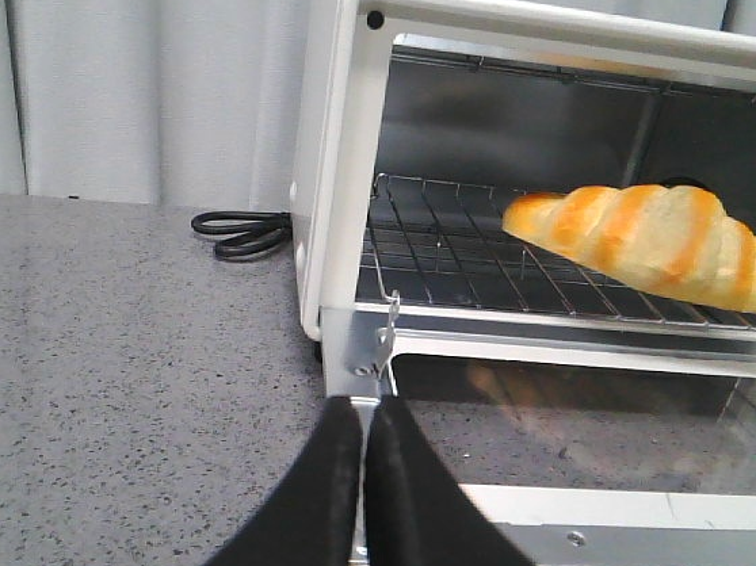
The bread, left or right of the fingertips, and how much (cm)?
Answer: right 14.8 cm
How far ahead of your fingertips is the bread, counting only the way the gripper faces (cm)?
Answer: about 20.7 cm
